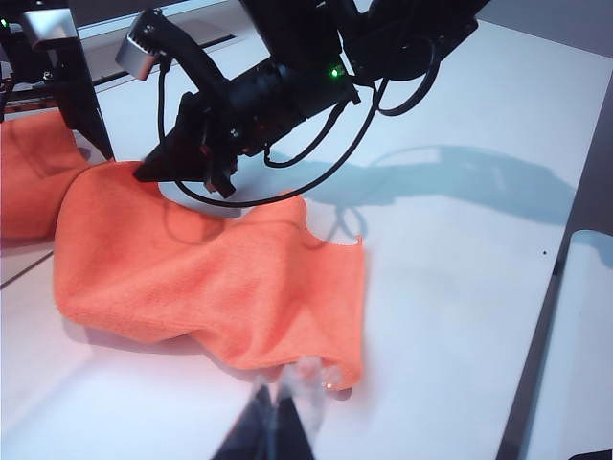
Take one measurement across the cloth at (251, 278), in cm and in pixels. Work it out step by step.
True size ~ 22.8 cm
Edge pixels: (55, 237), (362, 302)
Apparent size = sqrt((362 - 55)**2 + (302 - 237)**2) = 314 px
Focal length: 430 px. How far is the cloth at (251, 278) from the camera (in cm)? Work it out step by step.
Distance from the camera = focal length * true size / apparent size = 430 * 22.8 / 314 = 31.2 cm
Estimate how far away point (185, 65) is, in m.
0.319
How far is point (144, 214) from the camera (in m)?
0.363
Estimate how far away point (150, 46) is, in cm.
30.4
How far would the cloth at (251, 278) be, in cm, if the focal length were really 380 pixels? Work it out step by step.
Distance from the camera = focal length * true size / apparent size = 380 * 22.8 / 314 = 27.6 cm
